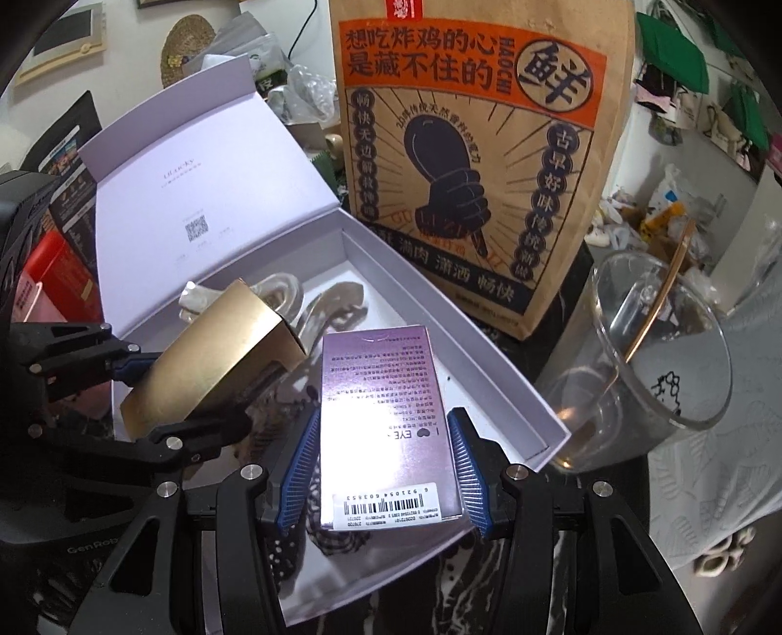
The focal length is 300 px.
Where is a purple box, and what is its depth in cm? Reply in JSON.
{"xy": [386, 457], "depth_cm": 10.4}
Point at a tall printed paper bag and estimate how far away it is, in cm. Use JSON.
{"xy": [484, 115], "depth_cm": 11.0}
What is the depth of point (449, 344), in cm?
17.6
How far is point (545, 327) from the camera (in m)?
0.209
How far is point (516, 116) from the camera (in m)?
0.101
